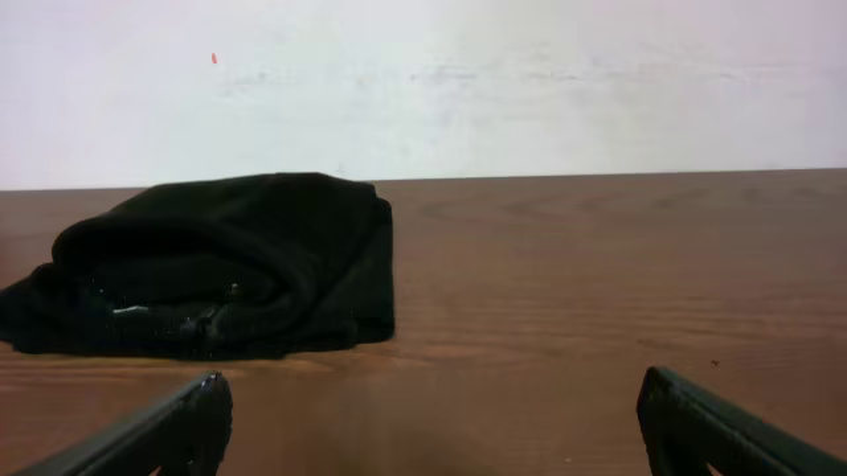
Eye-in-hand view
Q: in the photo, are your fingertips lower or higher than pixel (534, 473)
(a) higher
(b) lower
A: (a)
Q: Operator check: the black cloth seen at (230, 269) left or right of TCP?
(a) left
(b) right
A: (a)
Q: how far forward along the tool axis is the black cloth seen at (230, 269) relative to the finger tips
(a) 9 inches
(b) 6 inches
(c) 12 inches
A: (a)
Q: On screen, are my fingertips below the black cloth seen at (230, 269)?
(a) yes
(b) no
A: (a)
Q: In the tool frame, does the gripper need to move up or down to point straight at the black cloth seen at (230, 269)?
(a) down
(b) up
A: (a)
